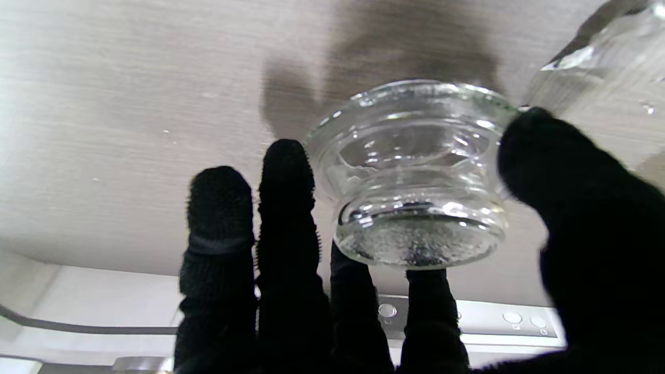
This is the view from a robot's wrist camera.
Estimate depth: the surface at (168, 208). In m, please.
It's about 0.209 metres away.
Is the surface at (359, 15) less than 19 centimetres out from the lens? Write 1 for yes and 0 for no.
1
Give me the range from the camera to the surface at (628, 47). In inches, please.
I'd say 3.2 inches.
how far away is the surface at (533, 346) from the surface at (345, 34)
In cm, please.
My estimate is 52.9 centimetres.
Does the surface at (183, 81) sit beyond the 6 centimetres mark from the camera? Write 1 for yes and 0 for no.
1
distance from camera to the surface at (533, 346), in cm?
That's 42.1 centimetres.
